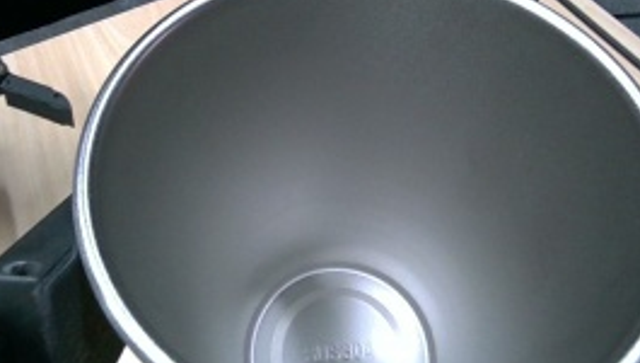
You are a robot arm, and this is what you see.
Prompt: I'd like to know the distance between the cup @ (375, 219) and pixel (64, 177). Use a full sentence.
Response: A straight line from the cup @ (375, 219) to pixel (64, 177) would be 30.8 centimeters long.

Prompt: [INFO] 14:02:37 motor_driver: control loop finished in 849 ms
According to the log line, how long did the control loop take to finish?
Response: The control loop took 849 ms to finish.

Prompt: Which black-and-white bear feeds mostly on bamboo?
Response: The giant panda

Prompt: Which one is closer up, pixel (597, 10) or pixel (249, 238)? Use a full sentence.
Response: Between pixel (597, 10) and pixel (249, 238), the lens is nearest to pixel (249, 238).

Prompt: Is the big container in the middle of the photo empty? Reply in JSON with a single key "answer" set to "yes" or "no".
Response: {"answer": "yes"}

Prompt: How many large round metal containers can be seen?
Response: Just one

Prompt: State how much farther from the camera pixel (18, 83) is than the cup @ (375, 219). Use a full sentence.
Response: How much farther pixel (18, 83) is than the cup @ (375, 219) from the camera: 16.8 centimeters.

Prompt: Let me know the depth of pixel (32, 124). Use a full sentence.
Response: The z-distance from the camera to pixel (32, 124) is 38.5 centimeters.

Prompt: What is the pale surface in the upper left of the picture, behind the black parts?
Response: A wooden surface

